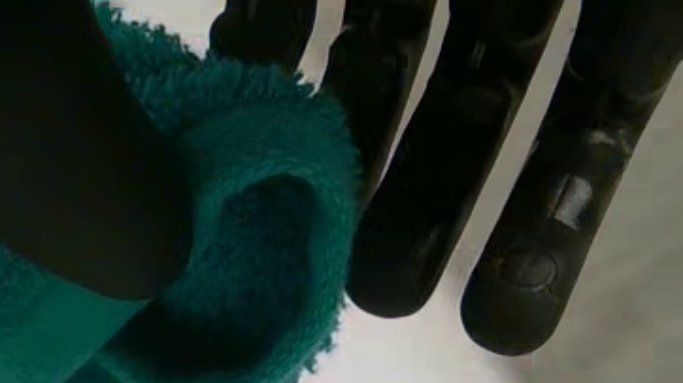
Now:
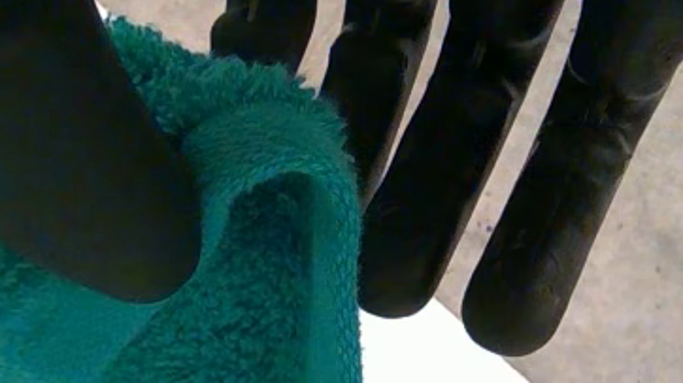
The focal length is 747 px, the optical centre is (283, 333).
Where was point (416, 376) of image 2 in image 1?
out of view
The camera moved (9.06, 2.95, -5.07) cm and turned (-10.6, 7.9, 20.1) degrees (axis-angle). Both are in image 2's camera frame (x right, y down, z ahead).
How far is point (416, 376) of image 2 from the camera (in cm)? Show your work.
Same point in image 1: out of view, so can't triangulate
Estimated depth ≈ 51.9 cm
